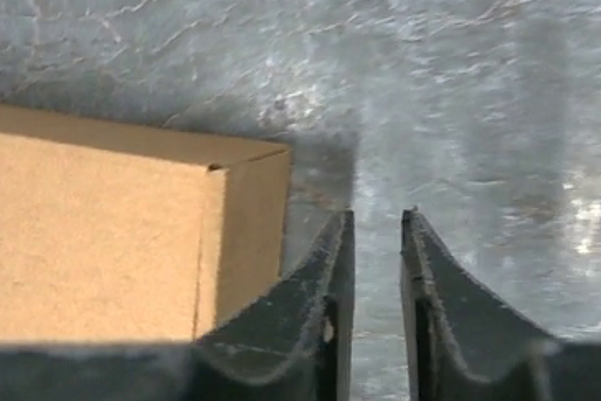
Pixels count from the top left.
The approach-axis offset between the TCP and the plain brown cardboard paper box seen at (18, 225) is 0.018 m.
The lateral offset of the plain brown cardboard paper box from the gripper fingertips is 0.100 m left.
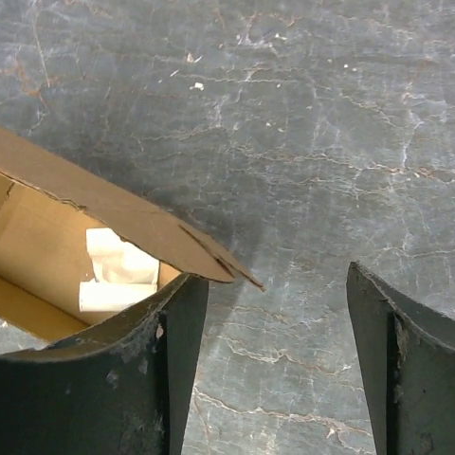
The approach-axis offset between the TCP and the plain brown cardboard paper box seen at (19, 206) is 0.115 m.
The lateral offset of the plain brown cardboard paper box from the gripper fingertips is 0.199 m left.
